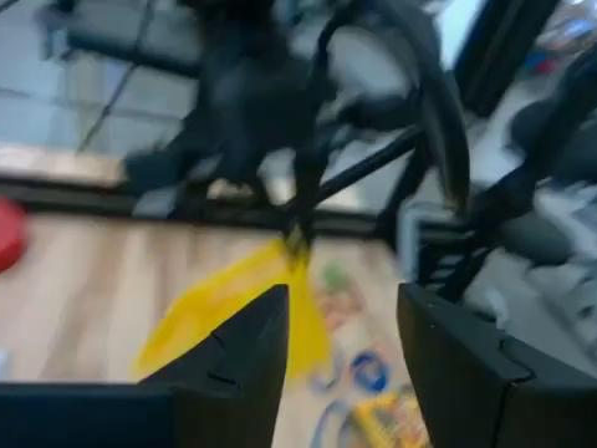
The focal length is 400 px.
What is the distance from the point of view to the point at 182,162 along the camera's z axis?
24.9 centimetres

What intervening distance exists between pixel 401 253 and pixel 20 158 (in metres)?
0.67

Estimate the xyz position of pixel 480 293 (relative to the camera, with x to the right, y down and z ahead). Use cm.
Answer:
(88.8, 33.7, 193.0)

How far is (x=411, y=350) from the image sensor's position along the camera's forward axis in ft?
0.31

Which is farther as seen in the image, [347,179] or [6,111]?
[6,111]

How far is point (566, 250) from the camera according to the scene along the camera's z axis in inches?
54.26

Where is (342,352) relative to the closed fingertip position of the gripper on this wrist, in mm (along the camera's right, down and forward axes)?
(47, 153, 430)

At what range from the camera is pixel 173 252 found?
23.81 inches

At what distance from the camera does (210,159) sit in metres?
0.25

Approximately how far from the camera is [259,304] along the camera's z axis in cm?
9.1

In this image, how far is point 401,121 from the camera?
0.25 metres

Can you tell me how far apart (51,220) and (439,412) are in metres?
0.64

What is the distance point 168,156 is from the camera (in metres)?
0.24

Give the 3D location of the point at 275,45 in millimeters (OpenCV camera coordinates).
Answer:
(-13, -102, 231)

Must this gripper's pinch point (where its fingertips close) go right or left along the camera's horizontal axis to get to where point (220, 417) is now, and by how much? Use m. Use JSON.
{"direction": "left", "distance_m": 0.022}

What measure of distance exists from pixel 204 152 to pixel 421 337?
0.20 m

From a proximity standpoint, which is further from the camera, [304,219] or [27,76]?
[27,76]

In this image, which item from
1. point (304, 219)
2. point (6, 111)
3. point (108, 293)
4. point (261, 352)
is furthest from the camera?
point (6, 111)

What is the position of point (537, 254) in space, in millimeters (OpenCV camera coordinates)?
(831, 106, 1366)

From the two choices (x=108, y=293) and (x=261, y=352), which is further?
(x=108, y=293)

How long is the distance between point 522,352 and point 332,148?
19.1 cm

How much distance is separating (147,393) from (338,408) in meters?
0.49

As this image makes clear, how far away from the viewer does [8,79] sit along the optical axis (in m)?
2.70

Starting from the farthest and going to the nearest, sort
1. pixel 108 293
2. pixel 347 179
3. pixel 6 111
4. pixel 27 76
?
1. pixel 27 76
2. pixel 6 111
3. pixel 347 179
4. pixel 108 293

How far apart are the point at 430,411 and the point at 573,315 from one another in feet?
8.92

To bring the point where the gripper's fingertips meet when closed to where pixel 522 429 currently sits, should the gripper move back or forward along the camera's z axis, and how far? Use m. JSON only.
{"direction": "back", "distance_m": 0.055}

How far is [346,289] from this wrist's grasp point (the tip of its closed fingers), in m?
0.55
